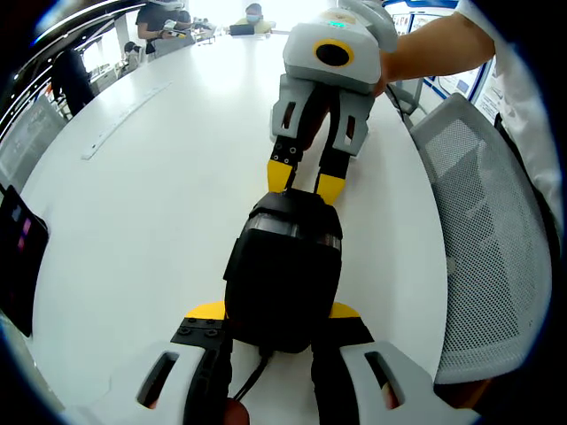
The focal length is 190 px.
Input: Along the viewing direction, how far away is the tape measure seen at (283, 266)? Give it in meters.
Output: ~0.063 meters
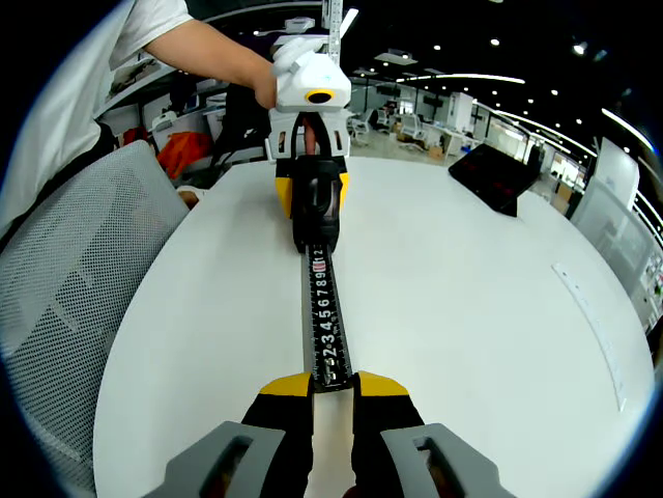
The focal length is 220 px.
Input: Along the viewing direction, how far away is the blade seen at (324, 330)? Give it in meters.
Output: ~0.137 meters
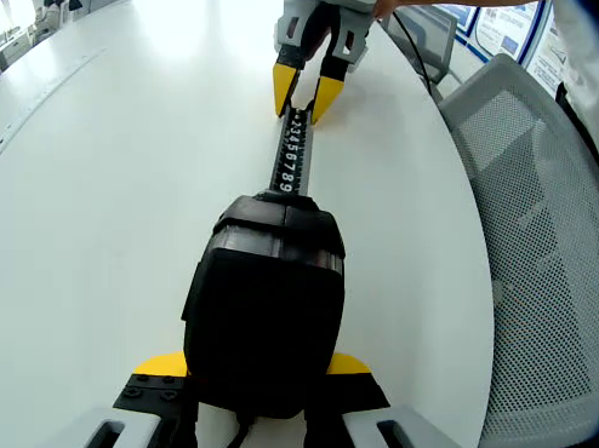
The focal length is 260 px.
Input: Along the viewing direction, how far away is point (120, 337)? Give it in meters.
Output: ~0.117 meters
